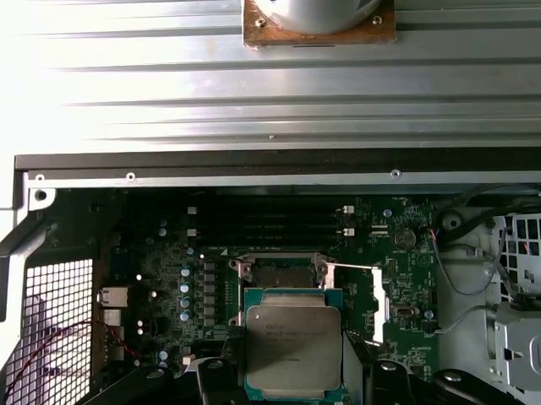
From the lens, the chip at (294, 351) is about 14.8 centimetres away.
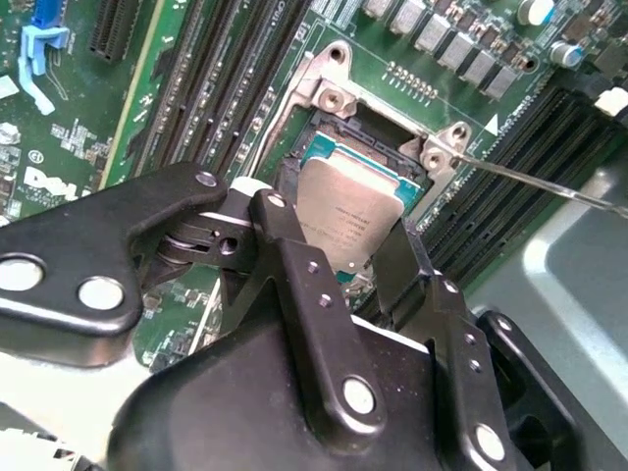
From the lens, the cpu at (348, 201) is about 14.5 centimetres away.
